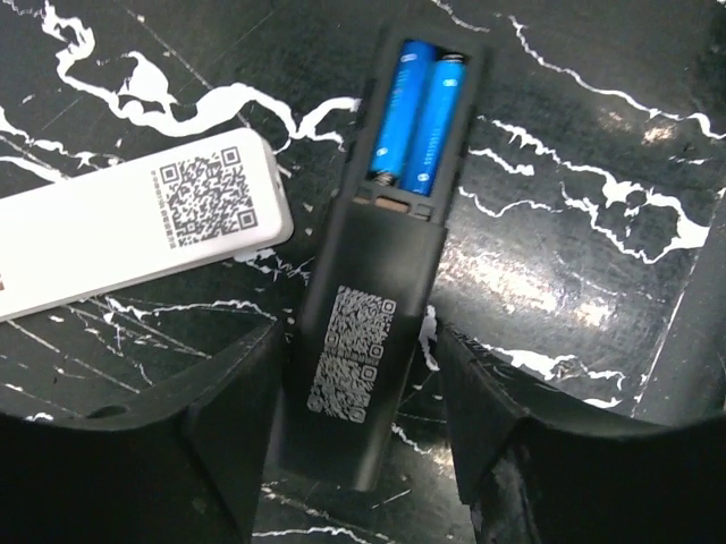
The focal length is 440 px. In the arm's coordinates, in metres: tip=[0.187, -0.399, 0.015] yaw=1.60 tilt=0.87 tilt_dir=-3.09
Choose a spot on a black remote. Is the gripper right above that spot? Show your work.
Black remote: at (380, 272)
Going straight down, the gripper lands at: (358, 333)
Gap right in the picture ≈ 0.007 m
Gap up in the picture ≈ 0.020 m
Picture right, in the arm's axes = (cos(yaw), sin(yaw)) = (cos(1.60), sin(1.60)) = (-0.029, 1.000)
Picture up, in the arm's axes = (-sin(yaw), cos(yaw)) = (-1.000, -0.029)
Move = gap right · picture right + gap up · picture up = 0.007 · (-0.029, 1.000) + 0.020 · (-1.000, -0.029) = (-0.020, 0.006) m
Goal = tip + move = (0.187, -0.399) + (-0.020, 0.006) = (0.167, -0.393) m
Length of the move = √((-0.020)² + 0.006²) = 0.021 m
Lined up (within 0.02 m)? 0.021 ≥ 0.02, so no
